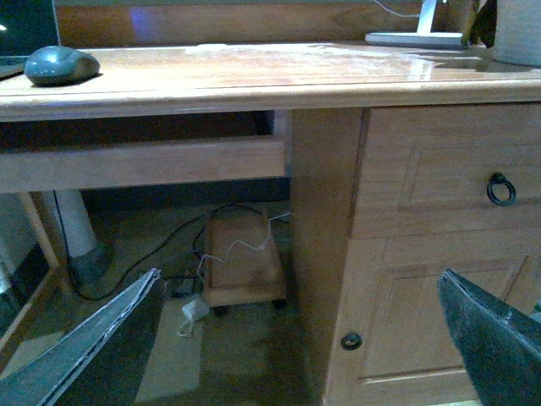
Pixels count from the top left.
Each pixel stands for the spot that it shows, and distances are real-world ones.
point (172, 325) ↔ point (383, 107) distance - 92.0 centimetres
point (222, 89) camera depth - 37.0 centimetres
est. distance point (520, 249) to point (60, 355) - 66.5 centimetres
farther item, point (383, 107) vs point (504, 341) - point (383, 107)
point (520, 249) distance from viewpoint - 55.1 centimetres
point (394, 315) distance from viewpoint - 60.9 centimetres
point (60, 355) depth estimate - 6.6 centimetres
point (172, 325) distance from viewpoint - 104.3 centimetres
